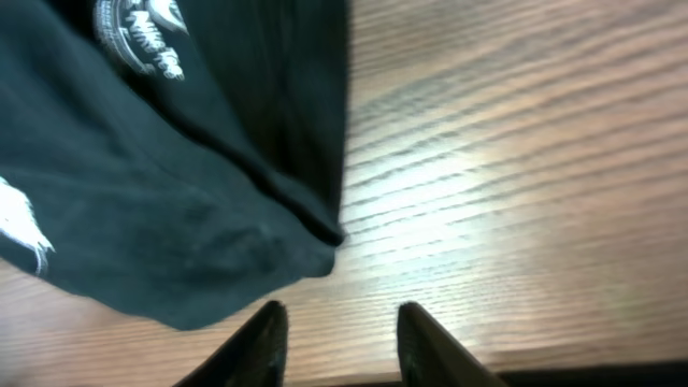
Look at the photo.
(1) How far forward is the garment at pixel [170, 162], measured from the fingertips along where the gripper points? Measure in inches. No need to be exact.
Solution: That'd be 2 in.
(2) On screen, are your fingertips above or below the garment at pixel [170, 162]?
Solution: In the 2D image, the fingertips are below the garment at pixel [170, 162].
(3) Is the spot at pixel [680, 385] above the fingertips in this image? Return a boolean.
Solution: False.
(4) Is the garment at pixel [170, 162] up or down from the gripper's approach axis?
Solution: It's up.
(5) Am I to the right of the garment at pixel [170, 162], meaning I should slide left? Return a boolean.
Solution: true
